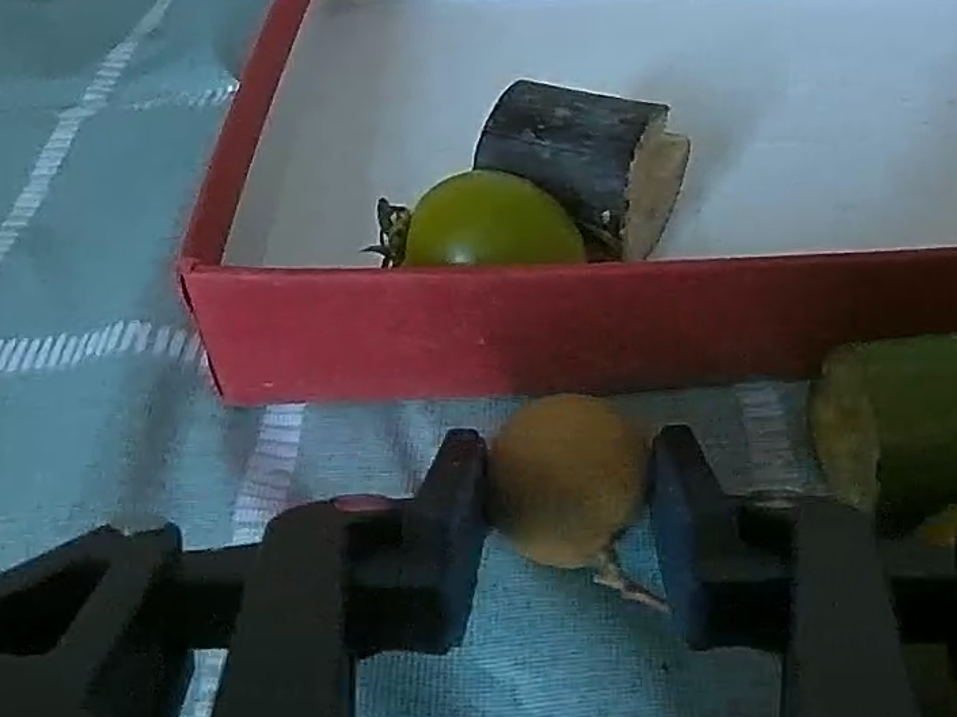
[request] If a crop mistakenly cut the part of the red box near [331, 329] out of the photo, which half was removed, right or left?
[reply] left
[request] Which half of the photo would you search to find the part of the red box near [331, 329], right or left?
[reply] left
